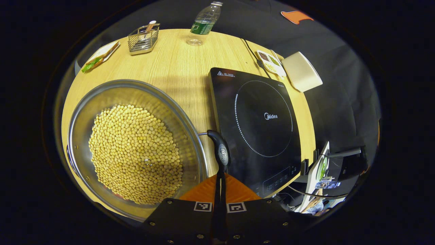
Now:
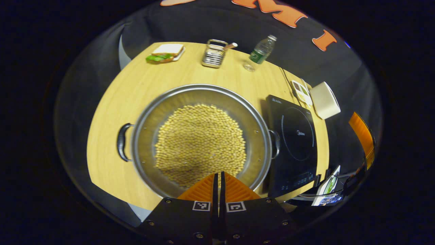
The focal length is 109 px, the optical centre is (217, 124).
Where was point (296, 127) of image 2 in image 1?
[262, 108]
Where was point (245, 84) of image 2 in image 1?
[183, 61]
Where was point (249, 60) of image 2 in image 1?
[193, 34]
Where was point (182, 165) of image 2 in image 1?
[116, 179]
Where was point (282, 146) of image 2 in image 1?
[238, 142]
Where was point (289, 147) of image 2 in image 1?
[251, 141]
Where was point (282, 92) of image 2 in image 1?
[242, 63]
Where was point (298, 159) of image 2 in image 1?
[269, 154]
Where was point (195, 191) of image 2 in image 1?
on the gripper
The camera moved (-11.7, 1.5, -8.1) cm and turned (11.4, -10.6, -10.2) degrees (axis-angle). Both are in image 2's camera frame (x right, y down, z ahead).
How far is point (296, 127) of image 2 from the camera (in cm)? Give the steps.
In image 1: (262, 108)
Lens distortion: too large to triangulate
Depth ≈ 28.9 cm
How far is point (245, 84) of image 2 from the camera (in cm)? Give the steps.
In image 1: (183, 61)
Lens distortion: too large to triangulate
Depth ≈ 36.7 cm
